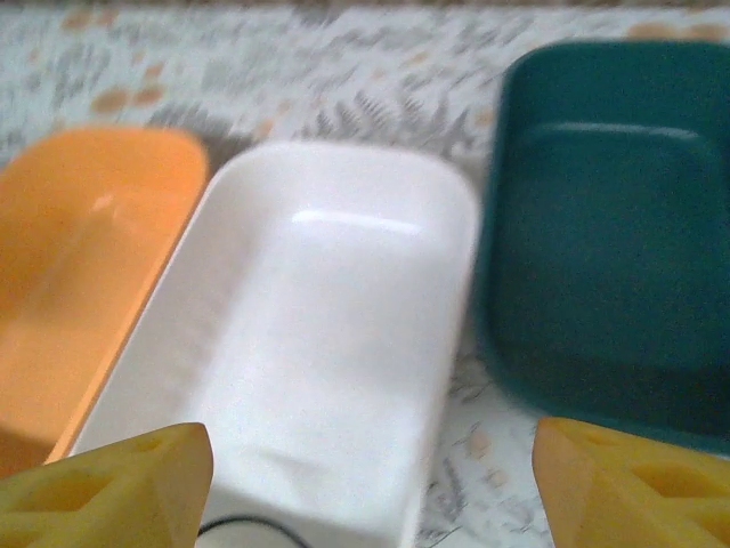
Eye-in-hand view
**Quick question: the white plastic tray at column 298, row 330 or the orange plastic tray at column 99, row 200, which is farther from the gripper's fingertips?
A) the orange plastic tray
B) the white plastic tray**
A

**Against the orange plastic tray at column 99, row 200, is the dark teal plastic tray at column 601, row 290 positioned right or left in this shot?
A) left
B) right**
B

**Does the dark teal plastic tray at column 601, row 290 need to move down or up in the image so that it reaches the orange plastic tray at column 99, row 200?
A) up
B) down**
A

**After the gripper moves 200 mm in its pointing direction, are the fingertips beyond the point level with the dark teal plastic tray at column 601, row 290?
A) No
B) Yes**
B

